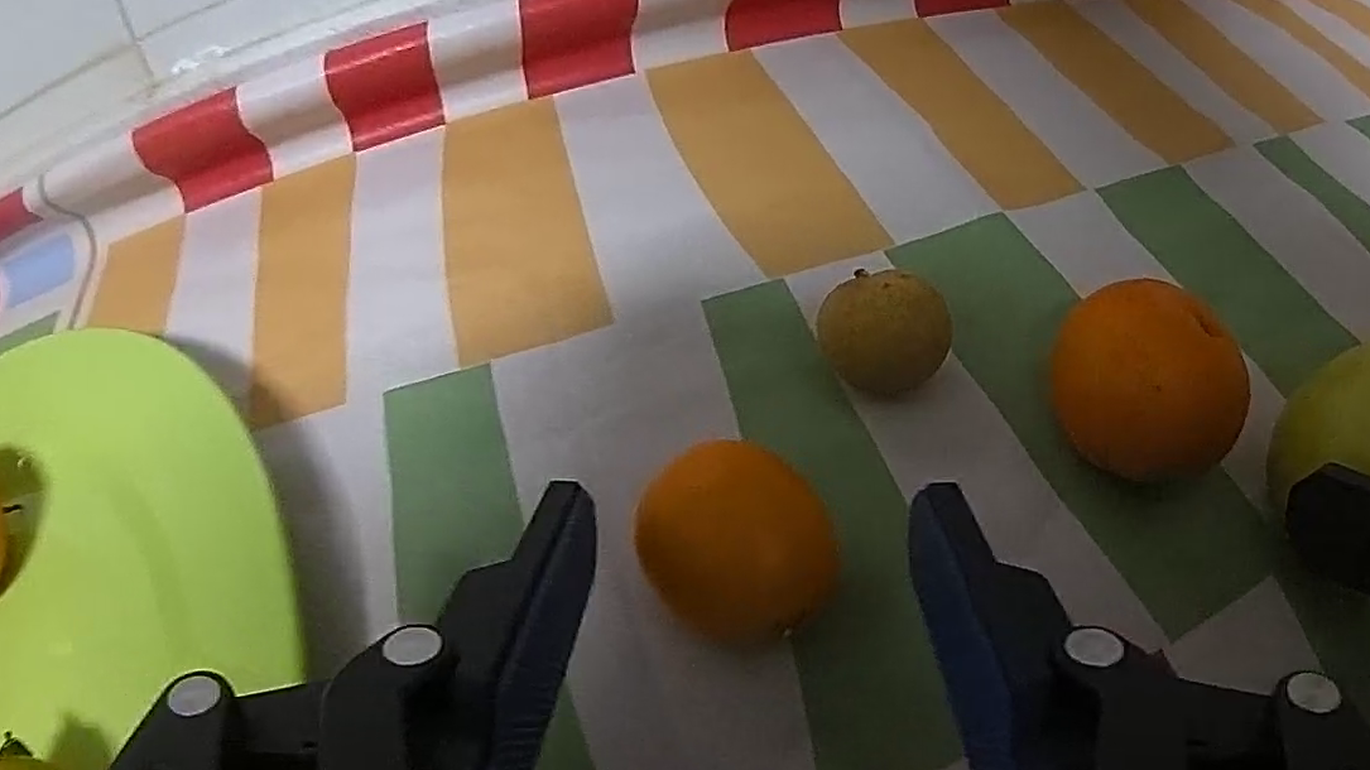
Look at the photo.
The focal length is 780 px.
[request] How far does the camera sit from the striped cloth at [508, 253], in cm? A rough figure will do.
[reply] 20
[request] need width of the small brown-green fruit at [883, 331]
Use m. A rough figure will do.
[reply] 0.03
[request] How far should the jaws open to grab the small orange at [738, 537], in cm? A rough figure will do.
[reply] 3
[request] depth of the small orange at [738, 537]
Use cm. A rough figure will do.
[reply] 12
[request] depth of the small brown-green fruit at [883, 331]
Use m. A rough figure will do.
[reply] 0.15
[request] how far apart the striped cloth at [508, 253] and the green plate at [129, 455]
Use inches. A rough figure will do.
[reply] 4
